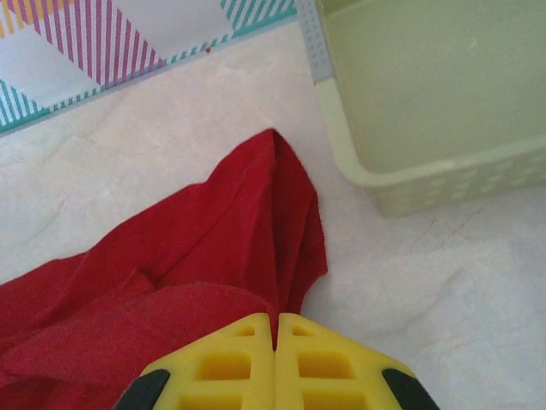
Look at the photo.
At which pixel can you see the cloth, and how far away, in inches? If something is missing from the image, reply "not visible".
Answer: (x=214, y=240), 10.0 in
